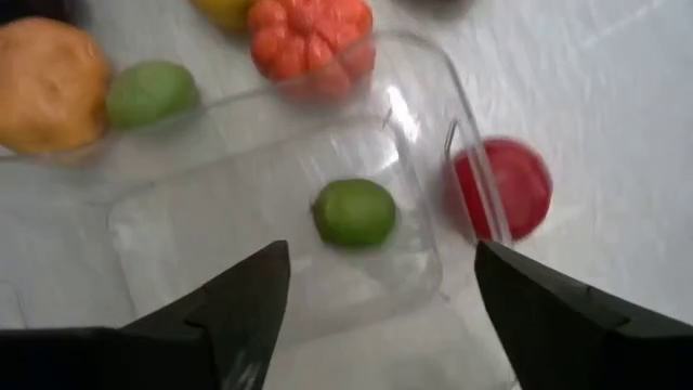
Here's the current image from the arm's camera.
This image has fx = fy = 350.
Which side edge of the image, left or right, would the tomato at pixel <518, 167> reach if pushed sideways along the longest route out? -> left
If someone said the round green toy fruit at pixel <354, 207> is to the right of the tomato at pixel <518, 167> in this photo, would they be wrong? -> yes
